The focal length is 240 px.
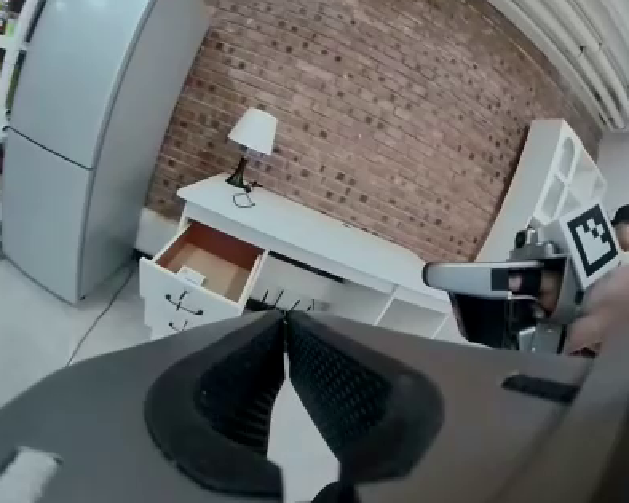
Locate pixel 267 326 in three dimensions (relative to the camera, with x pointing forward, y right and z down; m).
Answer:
(0.109, -0.020, 0.034)

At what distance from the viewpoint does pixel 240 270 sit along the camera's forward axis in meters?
0.914

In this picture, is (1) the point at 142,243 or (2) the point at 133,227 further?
(1) the point at 142,243

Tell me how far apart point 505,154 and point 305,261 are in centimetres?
163.8

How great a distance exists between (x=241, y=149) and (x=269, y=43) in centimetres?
60.7

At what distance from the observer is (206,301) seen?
0.619 m

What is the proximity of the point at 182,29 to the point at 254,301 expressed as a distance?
1.494m

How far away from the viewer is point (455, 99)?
121.6 cm

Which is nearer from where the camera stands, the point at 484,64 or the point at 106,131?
the point at 106,131

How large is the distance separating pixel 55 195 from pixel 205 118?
82.5 centimetres

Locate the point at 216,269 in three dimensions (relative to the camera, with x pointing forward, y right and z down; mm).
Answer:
(860, -358, 75)

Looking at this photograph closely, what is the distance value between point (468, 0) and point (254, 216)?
1938mm

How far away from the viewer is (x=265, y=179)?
4.150ft

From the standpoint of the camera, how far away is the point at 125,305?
1.011 metres

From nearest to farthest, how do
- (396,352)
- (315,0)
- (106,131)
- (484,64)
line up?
1. (396,352)
2. (106,131)
3. (315,0)
4. (484,64)

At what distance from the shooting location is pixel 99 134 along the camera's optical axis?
555mm

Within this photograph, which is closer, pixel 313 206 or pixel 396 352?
pixel 396 352

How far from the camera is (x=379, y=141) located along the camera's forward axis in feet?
4.145

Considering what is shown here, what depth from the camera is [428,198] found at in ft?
4.770

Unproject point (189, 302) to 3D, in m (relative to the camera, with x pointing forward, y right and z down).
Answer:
(0.626, -0.338, 0.154)

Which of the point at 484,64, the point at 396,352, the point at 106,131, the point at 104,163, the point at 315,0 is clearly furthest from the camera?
the point at 484,64

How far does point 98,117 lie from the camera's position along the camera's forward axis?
515 mm

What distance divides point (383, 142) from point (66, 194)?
5.046 ft
